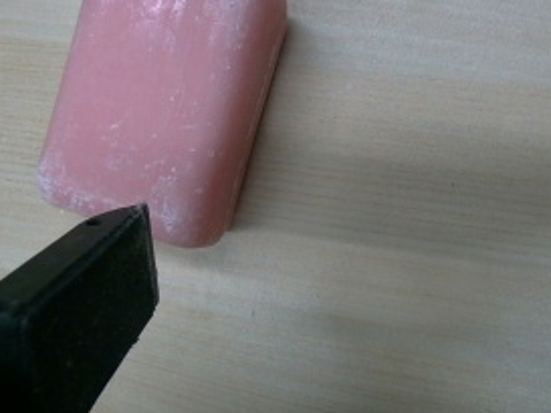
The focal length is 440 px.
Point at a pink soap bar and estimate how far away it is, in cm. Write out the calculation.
Position in the image: (182, 25)
Edges: (67, 65), (257, 118)
Span in the image = √((257 − 67)² + (118 − 65)²) = 197 px
Physical span ≈ 5.4 cm
Depth = focal length × physical span / span in the image = 440 × 5.4 / 197 = 12.1 cm
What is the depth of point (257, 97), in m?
0.122
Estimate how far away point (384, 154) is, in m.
0.134
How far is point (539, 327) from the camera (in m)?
0.127
